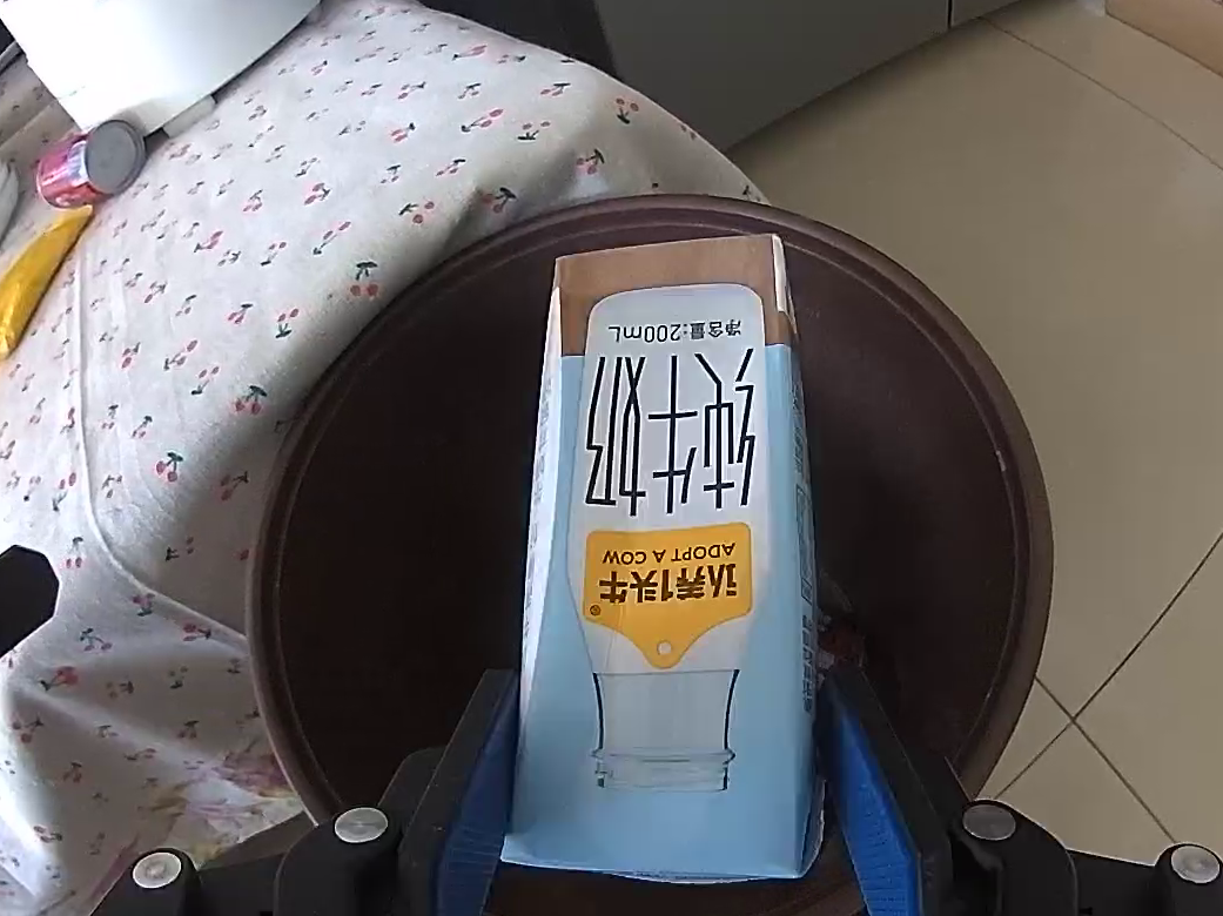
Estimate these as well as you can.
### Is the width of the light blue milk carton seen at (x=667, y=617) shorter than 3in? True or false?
true

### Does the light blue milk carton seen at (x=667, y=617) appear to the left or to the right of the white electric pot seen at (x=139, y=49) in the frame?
right

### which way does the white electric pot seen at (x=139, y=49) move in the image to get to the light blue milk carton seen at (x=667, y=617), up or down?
down

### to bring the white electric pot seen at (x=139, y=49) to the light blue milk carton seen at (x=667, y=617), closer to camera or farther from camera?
closer

